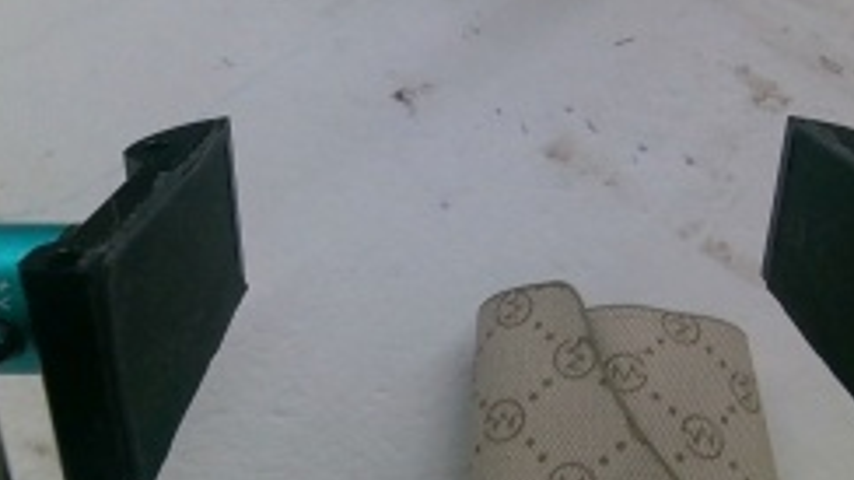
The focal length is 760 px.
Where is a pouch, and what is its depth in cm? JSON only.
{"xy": [624, 457], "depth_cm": 13.3}
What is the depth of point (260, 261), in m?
0.19
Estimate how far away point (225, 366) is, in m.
0.17
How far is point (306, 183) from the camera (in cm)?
21.2
